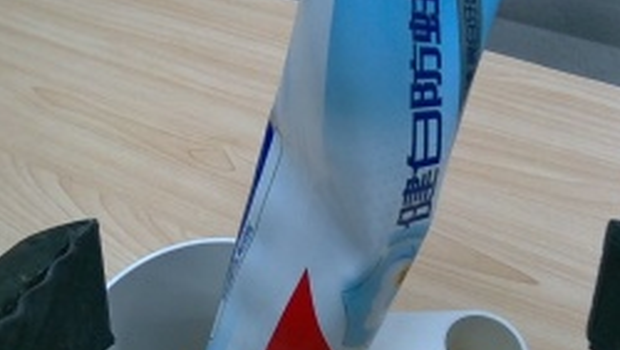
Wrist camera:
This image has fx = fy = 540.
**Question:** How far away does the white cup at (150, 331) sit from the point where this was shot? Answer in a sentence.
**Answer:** The range from the camera to the white cup at (150, 331) is 162 millimetres.

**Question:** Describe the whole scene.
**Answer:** A blue and white tube with dark blue Chinese characters and a red pointed shape stands in front of or in a white cup-like holder, which also has a smaller round opening on the right. The surface underneath has a light wood grain, and there is a grey area in the top right corner. Dark gripper fingers show at the left and right edges.

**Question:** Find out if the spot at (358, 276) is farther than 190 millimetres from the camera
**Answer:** No.

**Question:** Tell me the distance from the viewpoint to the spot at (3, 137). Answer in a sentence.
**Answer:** The distance between the lens and the spot at (3, 137) is 319 millimetres.

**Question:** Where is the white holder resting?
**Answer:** The white holder is on a surface with a light wood grain.

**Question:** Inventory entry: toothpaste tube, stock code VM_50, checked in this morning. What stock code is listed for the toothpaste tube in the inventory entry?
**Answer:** VM_50

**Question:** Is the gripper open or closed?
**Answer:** Open, fingers wide apart

